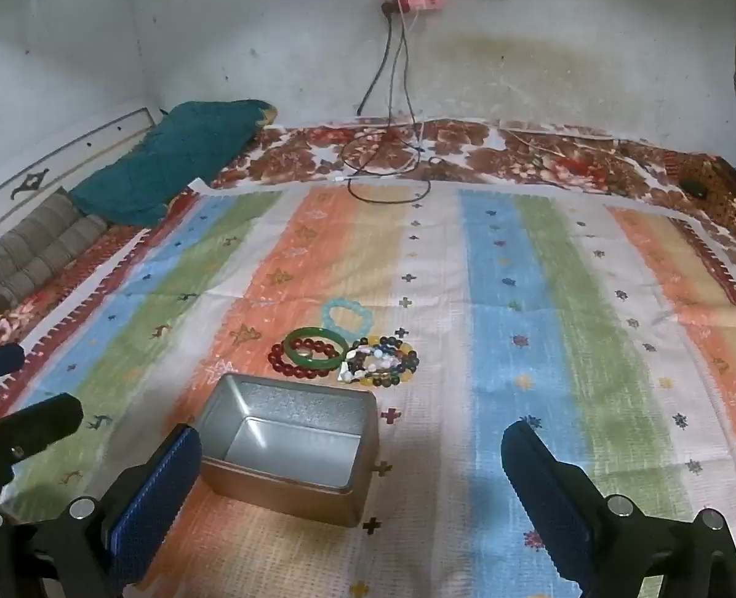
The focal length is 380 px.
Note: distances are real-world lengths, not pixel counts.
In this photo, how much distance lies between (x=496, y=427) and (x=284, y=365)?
231 millimetres

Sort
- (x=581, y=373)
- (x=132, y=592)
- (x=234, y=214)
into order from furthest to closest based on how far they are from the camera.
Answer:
1. (x=234, y=214)
2. (x=581, y=373)
3. (x=132, y=592)

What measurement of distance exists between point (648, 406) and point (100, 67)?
1.59 meters

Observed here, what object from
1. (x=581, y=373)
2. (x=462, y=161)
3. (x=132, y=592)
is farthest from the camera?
(x=462, y=161)

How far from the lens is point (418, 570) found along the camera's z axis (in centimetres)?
22.0

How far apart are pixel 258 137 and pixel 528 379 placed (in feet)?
3.47

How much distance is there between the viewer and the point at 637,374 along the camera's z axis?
0.35m

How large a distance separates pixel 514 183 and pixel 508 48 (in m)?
0.45

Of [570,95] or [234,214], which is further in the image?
[570,95]

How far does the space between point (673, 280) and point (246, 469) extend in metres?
0.67

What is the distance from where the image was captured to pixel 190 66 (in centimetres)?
102.8

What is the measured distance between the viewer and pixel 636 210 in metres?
0.69

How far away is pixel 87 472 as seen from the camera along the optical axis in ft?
0.93

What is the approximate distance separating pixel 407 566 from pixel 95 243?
913 millimetres

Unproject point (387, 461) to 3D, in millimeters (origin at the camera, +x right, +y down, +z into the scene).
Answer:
(18, 141, 309)

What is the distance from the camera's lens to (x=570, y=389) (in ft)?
1.15

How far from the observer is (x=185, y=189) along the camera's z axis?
0.84 m

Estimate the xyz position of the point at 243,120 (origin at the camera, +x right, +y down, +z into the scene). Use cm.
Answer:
(-38.0, -55.9, 103.9)

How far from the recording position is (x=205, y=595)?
19.9cm

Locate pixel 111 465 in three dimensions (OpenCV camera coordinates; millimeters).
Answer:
(-261, 164, 292)

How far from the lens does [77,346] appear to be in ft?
1.48

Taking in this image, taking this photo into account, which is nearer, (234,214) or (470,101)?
(234,214)

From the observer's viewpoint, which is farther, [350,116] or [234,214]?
[350,116]
